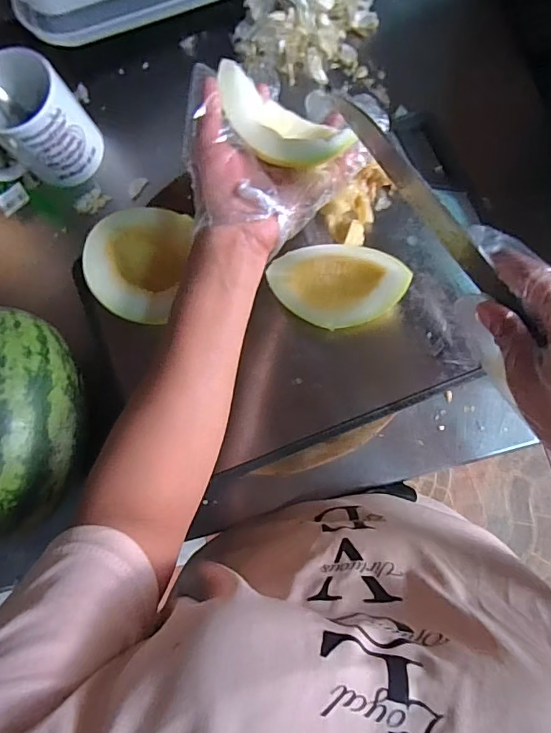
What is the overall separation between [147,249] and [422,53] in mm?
348

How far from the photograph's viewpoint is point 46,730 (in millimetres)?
166

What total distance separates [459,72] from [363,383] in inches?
13.11

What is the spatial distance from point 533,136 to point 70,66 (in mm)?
474

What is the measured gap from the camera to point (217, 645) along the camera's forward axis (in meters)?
0.190

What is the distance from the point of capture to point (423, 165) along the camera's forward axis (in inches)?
16.37

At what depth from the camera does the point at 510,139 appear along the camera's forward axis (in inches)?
19.15

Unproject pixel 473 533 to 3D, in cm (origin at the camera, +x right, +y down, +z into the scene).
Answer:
(15.4, 13.1, 37.2)

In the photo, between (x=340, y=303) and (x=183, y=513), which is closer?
(x=183, y=513)

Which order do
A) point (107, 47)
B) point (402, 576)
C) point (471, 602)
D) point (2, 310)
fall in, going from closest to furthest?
point (471, 602), point (402, 576), point (2, 310), point (107, 47)

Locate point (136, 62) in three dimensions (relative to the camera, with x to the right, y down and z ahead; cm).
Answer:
(-14.7, -32.1, 50.5)

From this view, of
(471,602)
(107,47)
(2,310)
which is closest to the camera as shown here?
(471,602)

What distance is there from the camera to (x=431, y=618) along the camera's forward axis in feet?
0.813

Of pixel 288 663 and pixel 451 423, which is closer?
pixel 288 663

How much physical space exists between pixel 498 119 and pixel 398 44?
12.7 centimetres

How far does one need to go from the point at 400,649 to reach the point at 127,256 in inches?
13.11

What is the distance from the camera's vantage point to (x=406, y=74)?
490mm

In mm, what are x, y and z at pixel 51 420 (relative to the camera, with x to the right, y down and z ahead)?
(-171, 41, 363)

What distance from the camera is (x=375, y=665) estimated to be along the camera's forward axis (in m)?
0.197

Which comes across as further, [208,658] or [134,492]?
[134,492]

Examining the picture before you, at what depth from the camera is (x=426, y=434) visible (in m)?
0.425

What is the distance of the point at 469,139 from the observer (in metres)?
0.511

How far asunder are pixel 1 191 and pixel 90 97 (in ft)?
0.452
